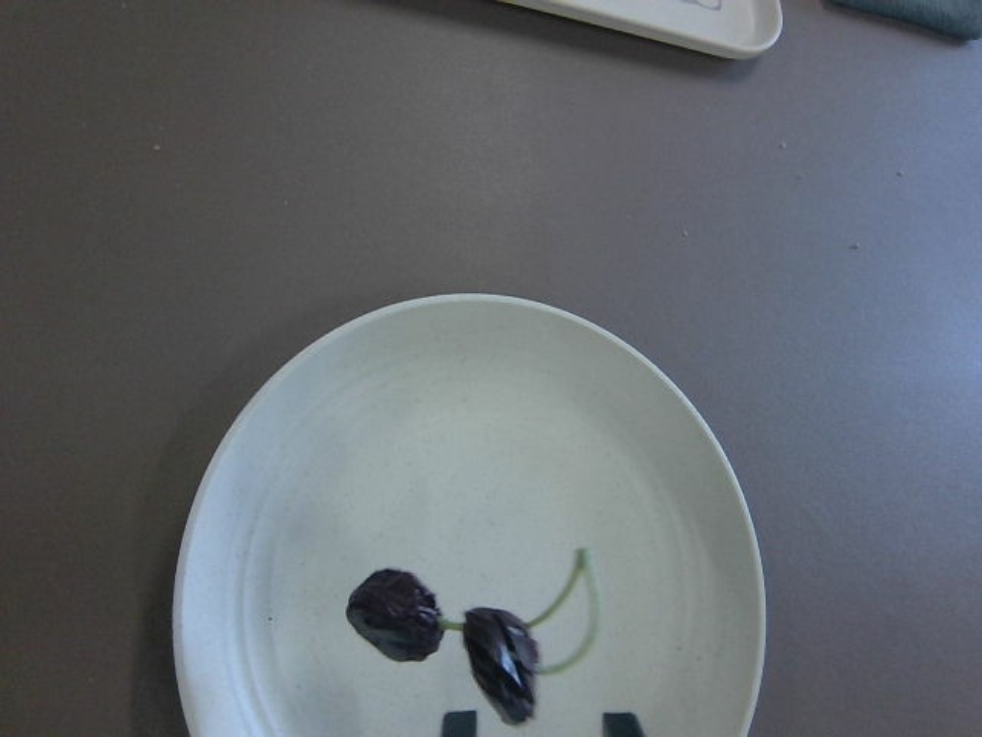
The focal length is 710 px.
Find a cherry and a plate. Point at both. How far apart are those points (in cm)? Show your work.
Cherry: pixel (439, 624), depth ≈ 21.3 cm
Plate: pixel (306, 399), depth ≈ 23.4 cm
Gap across the image ≈ 8.0 cm
Depth gap = 23.4 − 21.3 = 2.1 cm
Distance = √(gap across the image² + depth gap²) = √(8.0² + 2.1²) = 8.3 cm
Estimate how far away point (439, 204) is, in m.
0.295
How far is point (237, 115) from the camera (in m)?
0.277
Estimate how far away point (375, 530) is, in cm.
24.4
